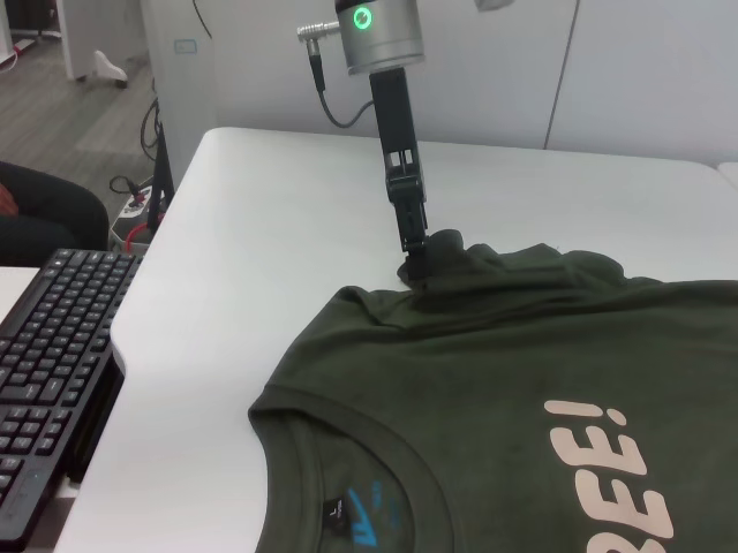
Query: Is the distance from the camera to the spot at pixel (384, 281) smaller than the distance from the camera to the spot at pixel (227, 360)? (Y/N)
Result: N
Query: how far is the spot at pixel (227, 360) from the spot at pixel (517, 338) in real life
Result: 200 mm
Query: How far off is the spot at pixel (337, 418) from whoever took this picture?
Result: 414 mm
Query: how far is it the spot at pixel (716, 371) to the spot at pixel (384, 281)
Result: 244 mm
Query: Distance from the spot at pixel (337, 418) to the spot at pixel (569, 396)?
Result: 151 mm
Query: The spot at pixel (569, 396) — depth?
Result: 449 mm
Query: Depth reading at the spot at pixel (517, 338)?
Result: 492 mm
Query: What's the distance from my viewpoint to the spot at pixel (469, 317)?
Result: 501 mm
